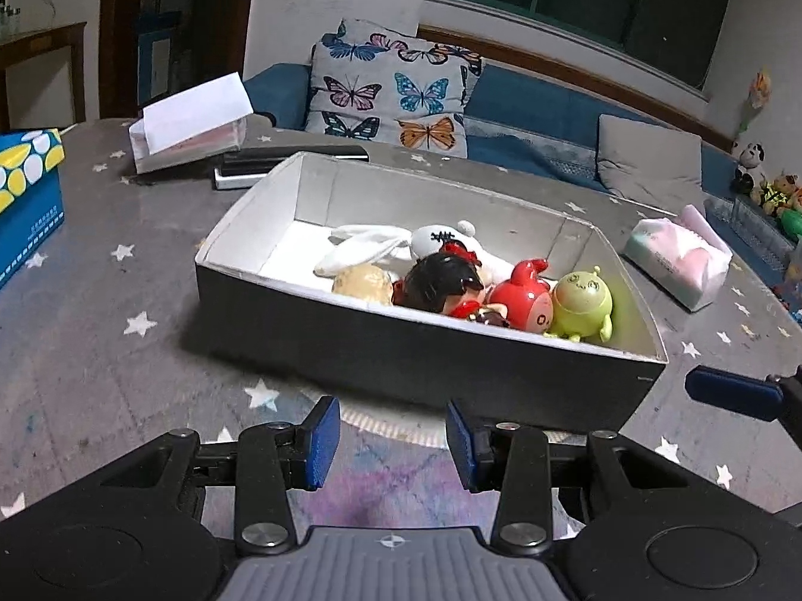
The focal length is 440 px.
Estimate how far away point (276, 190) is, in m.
0.315
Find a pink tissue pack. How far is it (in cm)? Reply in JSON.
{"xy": [680, 255], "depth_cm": 41.1}
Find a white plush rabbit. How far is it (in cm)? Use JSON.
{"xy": [368, 247], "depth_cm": 32.6}
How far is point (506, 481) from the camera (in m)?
0.076
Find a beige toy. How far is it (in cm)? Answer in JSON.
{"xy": [363, 283], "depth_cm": 26.5}
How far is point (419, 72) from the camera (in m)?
1.484
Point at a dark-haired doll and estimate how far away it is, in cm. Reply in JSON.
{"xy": [442, 282], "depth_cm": 26.5}
